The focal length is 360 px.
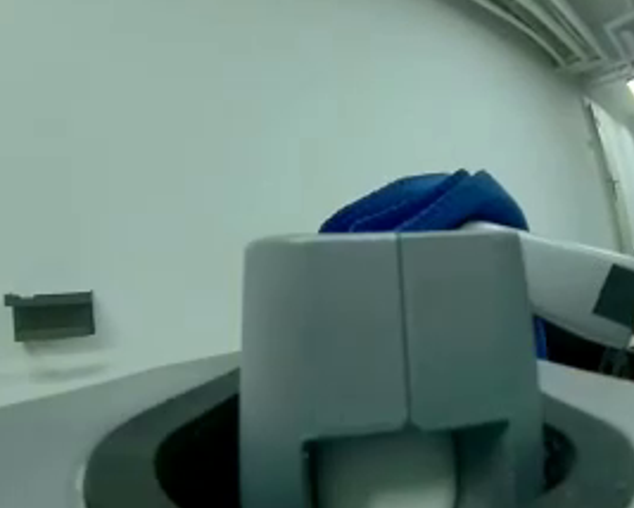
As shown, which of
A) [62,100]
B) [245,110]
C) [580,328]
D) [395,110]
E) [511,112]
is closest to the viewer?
[580,328]

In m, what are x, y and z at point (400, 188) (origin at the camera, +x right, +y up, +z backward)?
(0.038, 0.030, -0.161)

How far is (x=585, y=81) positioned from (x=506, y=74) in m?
2.23

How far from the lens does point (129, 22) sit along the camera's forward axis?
31.53 inches

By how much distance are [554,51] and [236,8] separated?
281.7 cm

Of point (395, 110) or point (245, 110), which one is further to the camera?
point (395, 110)

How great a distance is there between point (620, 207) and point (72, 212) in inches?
186.34

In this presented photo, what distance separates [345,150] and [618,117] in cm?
493.3

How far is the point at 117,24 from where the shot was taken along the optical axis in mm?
784

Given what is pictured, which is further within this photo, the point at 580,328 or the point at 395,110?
the point at 395,110

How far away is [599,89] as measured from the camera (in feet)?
10.86

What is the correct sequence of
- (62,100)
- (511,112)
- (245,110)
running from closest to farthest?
1. (62,100)
2. (245,110)
3. (511,112)

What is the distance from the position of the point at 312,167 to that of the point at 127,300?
0.64 metres

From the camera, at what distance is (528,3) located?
1.70 metres

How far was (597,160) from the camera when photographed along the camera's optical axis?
312.1 cm

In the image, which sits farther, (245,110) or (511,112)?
(511,112)

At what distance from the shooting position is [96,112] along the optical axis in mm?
768

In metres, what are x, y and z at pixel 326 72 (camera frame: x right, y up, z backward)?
(0.022, 0.640, -1.164)

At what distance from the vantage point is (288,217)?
1043 mm

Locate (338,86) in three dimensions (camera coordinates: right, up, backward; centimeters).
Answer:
(6.7, 59.6, -118.8)

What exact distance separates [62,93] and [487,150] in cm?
184.7

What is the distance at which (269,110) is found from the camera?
1.03m

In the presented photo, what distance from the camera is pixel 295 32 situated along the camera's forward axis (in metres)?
1.10
